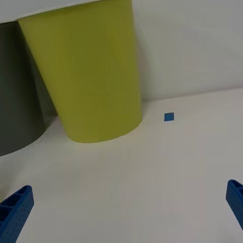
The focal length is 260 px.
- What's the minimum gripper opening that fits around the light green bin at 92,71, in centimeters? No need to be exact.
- 17 centimeters
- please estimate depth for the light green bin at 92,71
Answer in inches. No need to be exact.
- 16 inches
